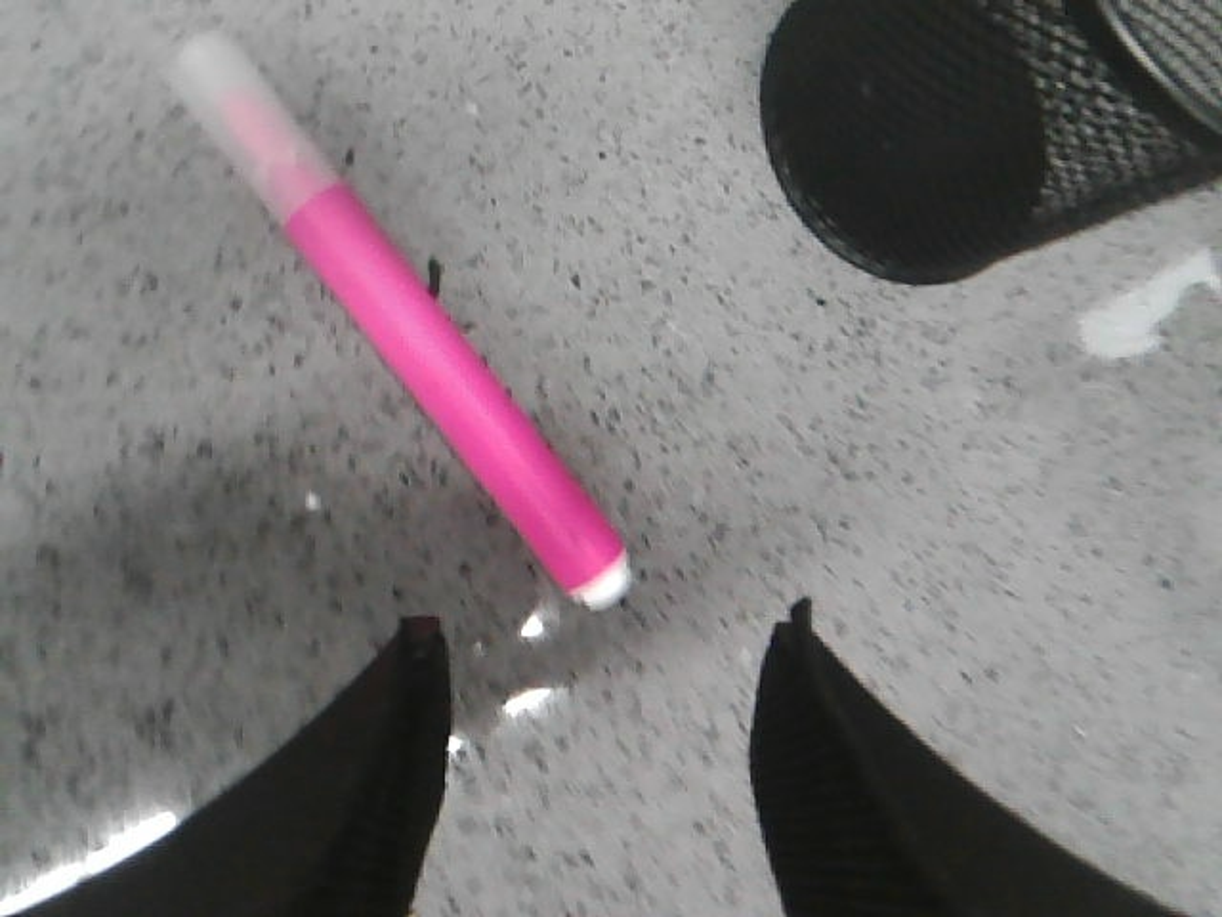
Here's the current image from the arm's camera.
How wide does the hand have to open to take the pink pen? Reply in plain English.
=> 1.5 cm or so.
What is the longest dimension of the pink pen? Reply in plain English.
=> 14.2 cm.
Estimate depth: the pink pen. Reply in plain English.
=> 18.4 cm.
